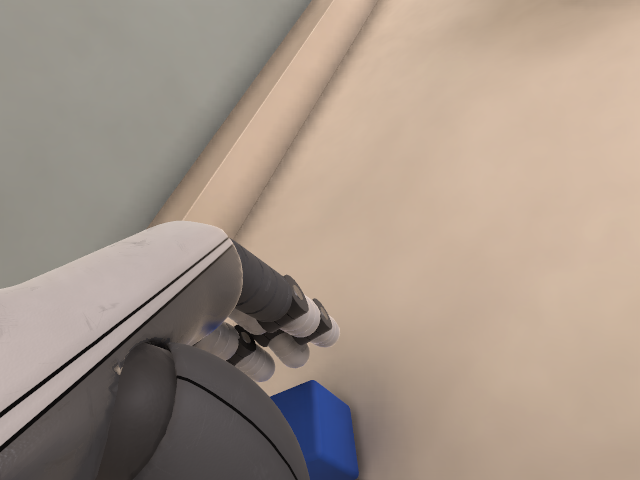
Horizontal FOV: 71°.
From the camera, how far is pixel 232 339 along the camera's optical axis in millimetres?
260

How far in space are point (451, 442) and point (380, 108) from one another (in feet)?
1.316

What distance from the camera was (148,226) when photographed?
53.5 centimetres

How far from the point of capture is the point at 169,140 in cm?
55.6

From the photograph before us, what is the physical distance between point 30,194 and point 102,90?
5.48 inches

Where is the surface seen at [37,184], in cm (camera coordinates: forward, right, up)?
(44.8, -28.4, 5.6)

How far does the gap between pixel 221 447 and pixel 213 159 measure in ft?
1.615

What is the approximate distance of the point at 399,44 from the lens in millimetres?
631

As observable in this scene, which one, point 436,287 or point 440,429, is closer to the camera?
point 440,429

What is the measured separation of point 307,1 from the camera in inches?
29.26

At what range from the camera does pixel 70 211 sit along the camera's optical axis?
1.544 ft

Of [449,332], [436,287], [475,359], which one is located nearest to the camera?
[475,359]

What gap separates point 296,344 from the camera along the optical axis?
0.904ft

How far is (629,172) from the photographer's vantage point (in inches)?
12.28

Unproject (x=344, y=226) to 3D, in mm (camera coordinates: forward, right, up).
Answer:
(447, 25, 14)

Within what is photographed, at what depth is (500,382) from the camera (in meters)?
0.272

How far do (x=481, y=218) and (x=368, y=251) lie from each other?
0.102m

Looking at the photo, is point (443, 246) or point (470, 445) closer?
point (470, 445)

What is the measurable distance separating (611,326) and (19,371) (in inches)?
11.27

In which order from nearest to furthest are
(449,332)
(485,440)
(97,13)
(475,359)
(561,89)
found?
(485,440) < (475,359) < (449,332) < (561,89) < (97,13)

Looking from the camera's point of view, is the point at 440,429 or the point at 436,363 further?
the point at 436,363

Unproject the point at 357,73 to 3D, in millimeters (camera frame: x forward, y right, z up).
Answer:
(647, 54, 241)

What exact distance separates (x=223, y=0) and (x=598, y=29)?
461 millimetres
